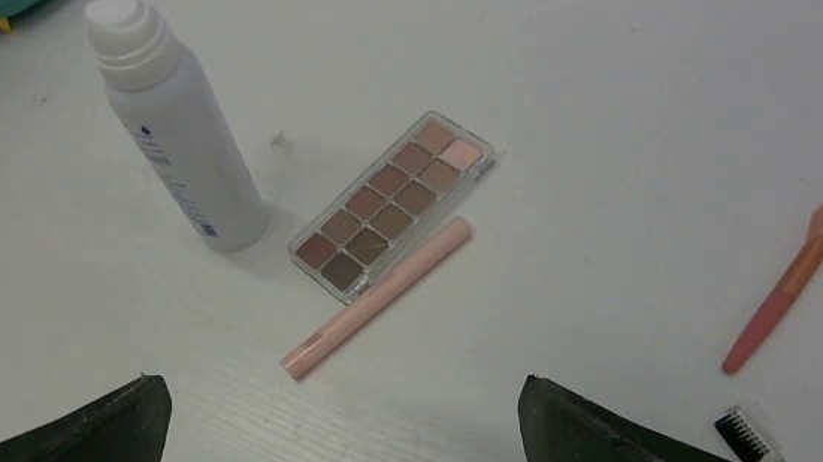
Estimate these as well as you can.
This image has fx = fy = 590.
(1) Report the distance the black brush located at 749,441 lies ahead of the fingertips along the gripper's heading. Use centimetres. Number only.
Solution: 4.9
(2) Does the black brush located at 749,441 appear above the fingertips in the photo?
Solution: no
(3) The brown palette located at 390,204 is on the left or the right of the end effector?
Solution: right
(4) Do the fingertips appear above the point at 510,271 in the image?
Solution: no
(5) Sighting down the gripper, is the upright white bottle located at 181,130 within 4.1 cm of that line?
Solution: no
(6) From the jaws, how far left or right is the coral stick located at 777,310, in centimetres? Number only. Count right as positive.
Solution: 21.6
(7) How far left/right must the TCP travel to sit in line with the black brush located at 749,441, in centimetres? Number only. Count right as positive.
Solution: 18.8
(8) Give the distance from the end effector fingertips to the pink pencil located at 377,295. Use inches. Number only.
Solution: 6.8
